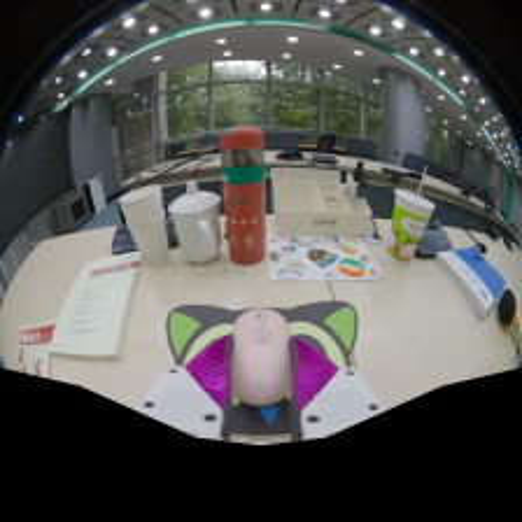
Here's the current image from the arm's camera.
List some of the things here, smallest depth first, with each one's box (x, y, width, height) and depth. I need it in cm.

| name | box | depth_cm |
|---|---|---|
| red thermos bottle | [219, 126, 47, 140] | 24.3 |
| white paper cup | [387, 189, 49, 72] | 27.7 |
| white paper cup | [121, 193, 42, 31] | 28.5 |
| white ceramic mug | [168, 179, 53, 84] | 28.5 |
| white paper cup | [128, 217, 40, 51] | 32.0 |
| sticker sheet | [268, 235, 119, 45] | 36.4 |
| beige desk organizer | [270, 168, 103, 70] | 43.8 |

